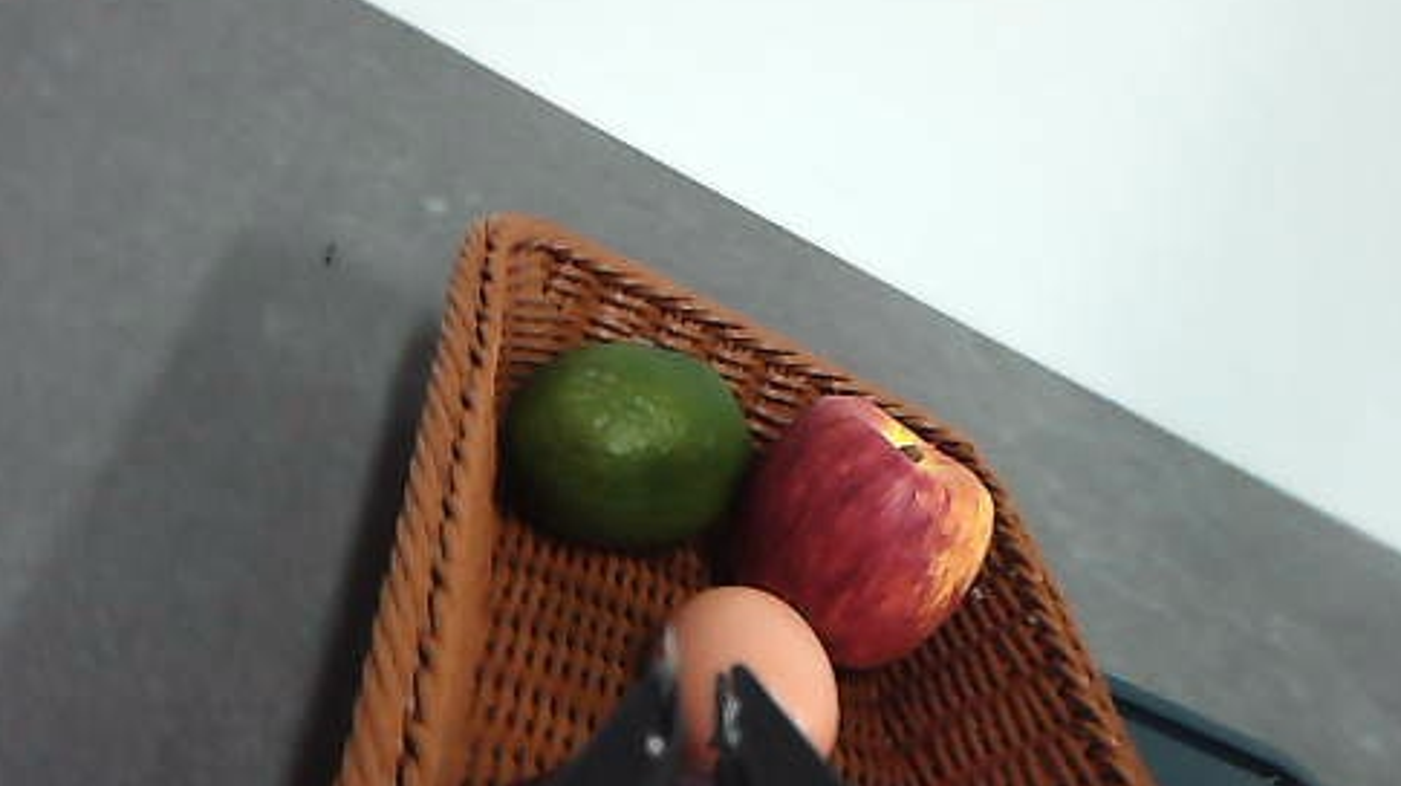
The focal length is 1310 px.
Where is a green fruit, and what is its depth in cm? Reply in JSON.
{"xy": [625, 432], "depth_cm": 34.5}
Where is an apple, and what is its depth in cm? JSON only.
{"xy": [862, 524], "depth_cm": 35.6}
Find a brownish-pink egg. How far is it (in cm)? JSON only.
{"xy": [720, 628], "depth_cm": 31.6}
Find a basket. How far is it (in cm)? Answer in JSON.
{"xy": [509, 634], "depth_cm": 32.7}
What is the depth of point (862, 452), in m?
0.36
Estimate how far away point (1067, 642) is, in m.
0.37
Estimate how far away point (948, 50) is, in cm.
72.8
